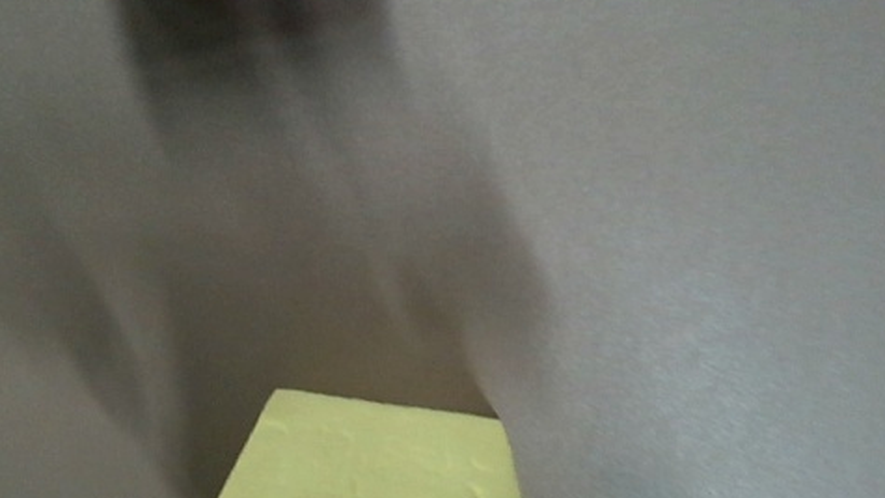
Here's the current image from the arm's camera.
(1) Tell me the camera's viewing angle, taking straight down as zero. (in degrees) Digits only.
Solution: 12
